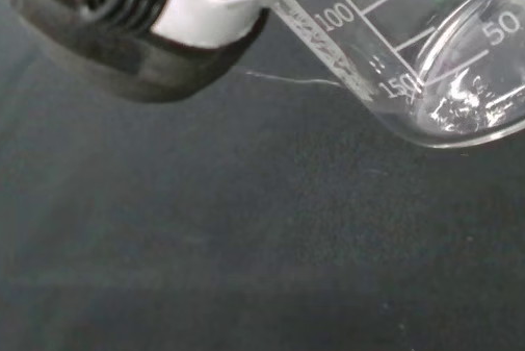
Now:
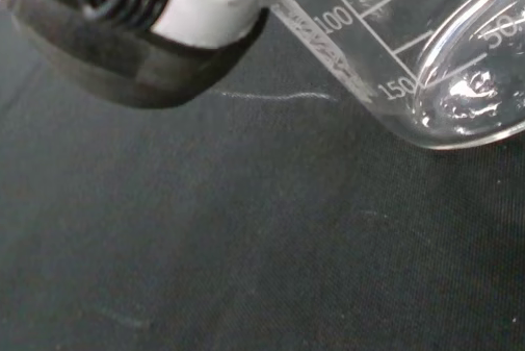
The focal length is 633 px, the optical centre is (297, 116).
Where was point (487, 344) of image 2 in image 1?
[454, 253]
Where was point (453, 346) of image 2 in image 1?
[433, 255]
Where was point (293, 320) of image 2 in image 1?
[320, 239]
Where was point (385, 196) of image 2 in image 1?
[386, 159]
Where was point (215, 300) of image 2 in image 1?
[258, 226]
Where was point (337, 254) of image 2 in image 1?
[351, 197]
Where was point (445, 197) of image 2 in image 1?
[429, 162]
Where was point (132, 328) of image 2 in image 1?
[189, 245]
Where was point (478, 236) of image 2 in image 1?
[451, 189]
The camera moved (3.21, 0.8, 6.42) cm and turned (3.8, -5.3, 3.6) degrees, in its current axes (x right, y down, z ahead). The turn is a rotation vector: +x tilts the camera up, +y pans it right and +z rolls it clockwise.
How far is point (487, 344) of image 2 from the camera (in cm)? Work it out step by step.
Same point in image 1: (454, 253)
Lens distortion: small
Without the rotation = (454, 253) rotated by (-3.8, 5.3, -3.6) degrees = (531, 290)
Parallax in y = 290 - 344 = -54 px
Pixels from centre = 290 - 116 = 174 px
Depth = (focal length * move down - pixels from centre * move ahead) / parallax = (633 * 0.8 - 174 * 6.42) / (-54) = (506.4 - 1117.08) / (-54) = -610.68 / (-54) = 11.3 cm
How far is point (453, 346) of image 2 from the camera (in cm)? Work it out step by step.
Same point in image 1: (433, 255)
Lens distortion: small
Without the rotation = (433, 255) rotated by (-3.8, 5.3, -3.6) degrees = (509, 293)
Parallax in x = 509 - 453 = 56 px
Pixels from centre = 509 - 297 = 212 px
Depth = (focal length * move right - pixels from centre * move ahead) / parallax = (633 * 3.21 - 212 * 6.42) / 56 = (2031.93 - 1361.04) / 56 = 670.89 / 56 = 12.0 cm
